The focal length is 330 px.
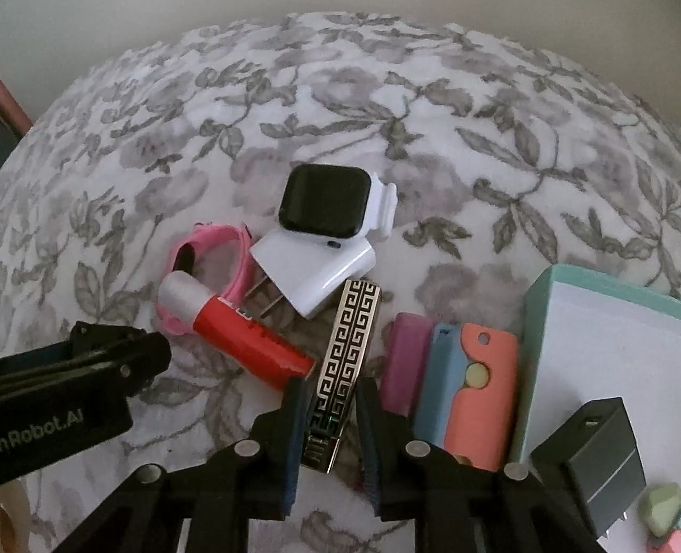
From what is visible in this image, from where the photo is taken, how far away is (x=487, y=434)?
4.00 inches

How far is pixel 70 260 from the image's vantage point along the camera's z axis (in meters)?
0.19

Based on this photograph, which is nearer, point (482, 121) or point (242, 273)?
point (242, 273)

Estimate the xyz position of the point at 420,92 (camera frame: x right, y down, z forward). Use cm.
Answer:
(6.2, -14.0, 21.4)

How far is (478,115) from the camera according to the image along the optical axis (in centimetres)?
19.4

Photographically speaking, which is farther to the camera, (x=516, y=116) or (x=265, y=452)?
(x=516, y=116)

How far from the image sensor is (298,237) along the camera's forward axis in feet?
0.45

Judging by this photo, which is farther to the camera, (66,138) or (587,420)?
(66,138)

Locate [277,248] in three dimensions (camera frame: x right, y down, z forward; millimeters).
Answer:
(-27, -12, 137)

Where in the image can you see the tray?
(637,341)

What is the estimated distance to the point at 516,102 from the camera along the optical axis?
0.667ft

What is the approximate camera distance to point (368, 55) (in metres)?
0.25

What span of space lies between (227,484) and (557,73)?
39.1 cm

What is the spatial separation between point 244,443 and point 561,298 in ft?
0.50

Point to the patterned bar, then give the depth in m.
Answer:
(343,352), 0.124 m

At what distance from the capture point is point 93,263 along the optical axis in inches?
7.34

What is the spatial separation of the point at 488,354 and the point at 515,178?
0.382 feet

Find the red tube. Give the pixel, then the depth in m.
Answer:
(246,336), 0.122 m

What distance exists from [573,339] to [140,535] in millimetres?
178

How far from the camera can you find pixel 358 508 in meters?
0.11
